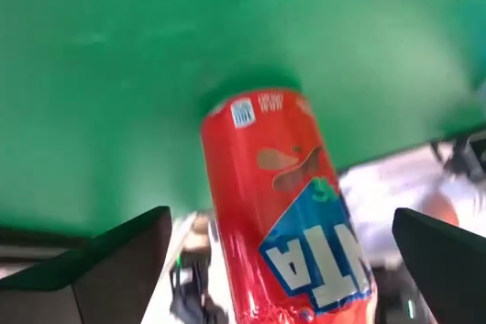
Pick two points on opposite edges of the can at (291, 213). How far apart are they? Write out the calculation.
Actual span ≈ 6.2 cm
Edge pixels: (217, 229), (345, 203)
Span in pixels = √((345 − 217)² + (229 − 203)²) = 131 px
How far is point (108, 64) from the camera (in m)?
0.119
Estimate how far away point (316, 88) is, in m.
0.170
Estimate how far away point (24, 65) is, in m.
0.110
